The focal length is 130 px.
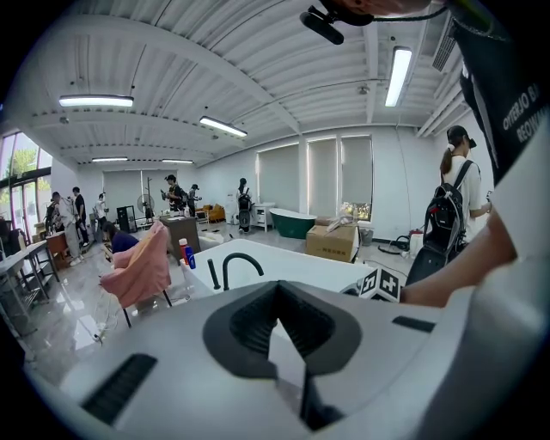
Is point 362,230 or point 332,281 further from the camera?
point 362,230

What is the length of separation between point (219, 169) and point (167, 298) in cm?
513.9

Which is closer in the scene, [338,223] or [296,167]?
[338,223]

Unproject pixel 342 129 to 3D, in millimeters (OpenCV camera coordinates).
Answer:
(1721, -2276, 2661)

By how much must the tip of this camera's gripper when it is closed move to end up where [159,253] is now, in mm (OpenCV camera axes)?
(-1064, 260, 826)

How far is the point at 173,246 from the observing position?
179.9 cm

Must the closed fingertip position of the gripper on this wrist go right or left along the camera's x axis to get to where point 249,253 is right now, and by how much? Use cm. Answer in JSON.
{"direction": "left", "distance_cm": 29.5}

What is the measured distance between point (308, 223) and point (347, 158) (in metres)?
1.94

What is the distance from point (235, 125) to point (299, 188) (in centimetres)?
243.6

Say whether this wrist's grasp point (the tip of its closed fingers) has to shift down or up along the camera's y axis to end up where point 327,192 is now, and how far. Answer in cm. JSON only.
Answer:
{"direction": "up", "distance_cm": 78.1}

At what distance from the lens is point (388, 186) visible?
7.812 ft

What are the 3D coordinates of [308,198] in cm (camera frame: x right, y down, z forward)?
(95.5, -59.6, 356.8)

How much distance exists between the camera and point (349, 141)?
2700 millimetres

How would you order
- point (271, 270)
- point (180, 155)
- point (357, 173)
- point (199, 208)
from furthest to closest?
point (199, 208) > point (180, 155) > point (357, 173) > point (271, 270)

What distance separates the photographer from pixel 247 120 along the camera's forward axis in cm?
265.0

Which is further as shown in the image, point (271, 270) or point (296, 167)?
point (296, 167)

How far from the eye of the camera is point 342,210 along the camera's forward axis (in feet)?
7.04

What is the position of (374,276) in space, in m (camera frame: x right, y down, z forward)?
(0.216, 0.124, 0.225)

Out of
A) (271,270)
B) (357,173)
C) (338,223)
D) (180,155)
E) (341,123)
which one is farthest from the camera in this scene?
(180,155)

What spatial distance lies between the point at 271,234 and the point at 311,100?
10.811ft

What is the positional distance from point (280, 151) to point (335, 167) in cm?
170.2

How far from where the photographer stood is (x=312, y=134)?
3.06m

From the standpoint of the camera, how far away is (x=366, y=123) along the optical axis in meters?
2.10

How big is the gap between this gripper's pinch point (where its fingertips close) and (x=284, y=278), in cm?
122.7

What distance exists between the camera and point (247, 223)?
11.964 feet

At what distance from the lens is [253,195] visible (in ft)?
14.61

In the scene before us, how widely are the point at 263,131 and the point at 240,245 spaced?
11.136ft
